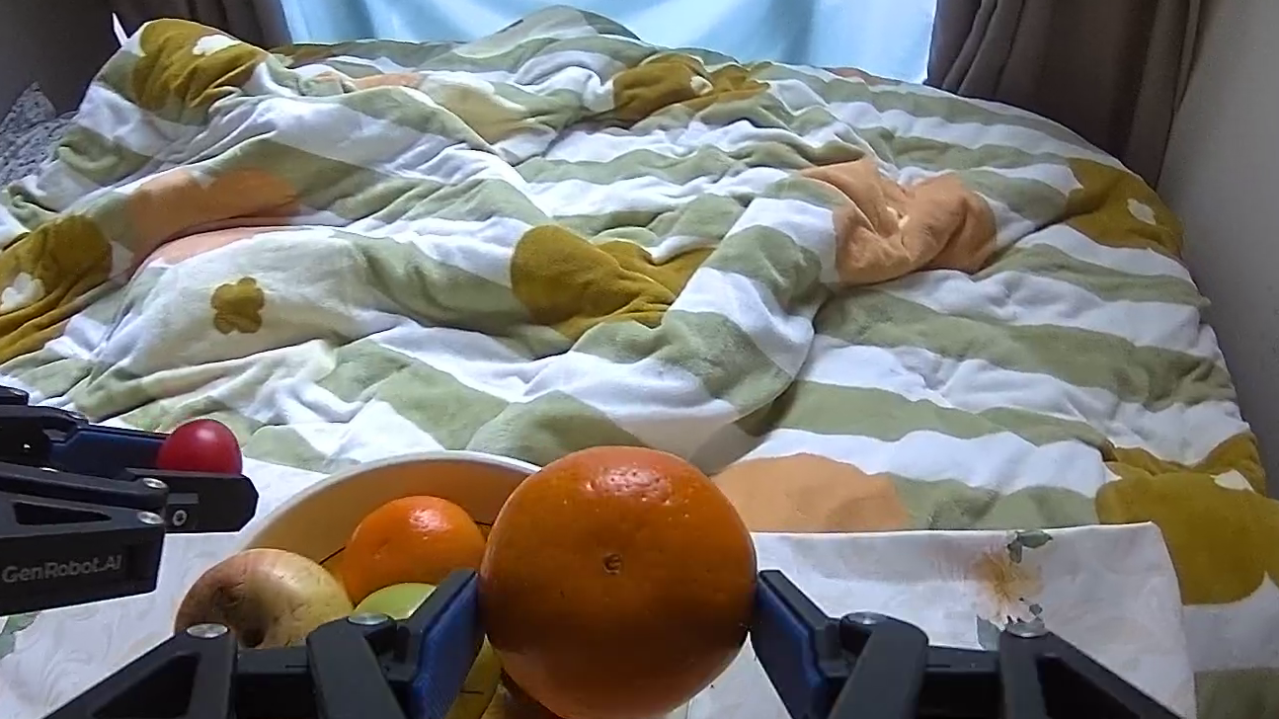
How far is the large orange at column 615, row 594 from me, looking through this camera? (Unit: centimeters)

The camera is 11.6 cm from the large orange at column 615, row 594.

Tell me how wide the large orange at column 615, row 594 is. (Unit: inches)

1.9 in

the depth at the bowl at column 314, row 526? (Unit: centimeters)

Looks like 29.1 cm.

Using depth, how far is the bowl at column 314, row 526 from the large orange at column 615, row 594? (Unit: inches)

Just about 8.5 in.

